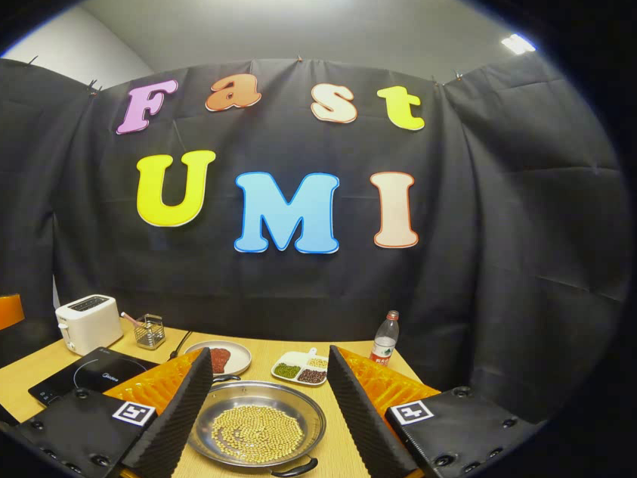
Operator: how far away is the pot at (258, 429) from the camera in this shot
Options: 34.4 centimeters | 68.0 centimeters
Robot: 34.4 centimeters
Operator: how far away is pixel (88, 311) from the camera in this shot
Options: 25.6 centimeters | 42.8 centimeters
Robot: 42.8 centimeters
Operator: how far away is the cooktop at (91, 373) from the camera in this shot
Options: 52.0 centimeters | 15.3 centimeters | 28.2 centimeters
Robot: 28.2 centimeters
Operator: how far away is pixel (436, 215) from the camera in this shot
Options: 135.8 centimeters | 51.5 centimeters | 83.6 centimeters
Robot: 83.6 centimeters
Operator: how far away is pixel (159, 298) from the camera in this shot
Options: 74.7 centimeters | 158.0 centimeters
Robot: 74.7 centimeters
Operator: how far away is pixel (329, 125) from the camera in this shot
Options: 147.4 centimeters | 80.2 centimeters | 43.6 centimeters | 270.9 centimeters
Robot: 80.2 centimeters
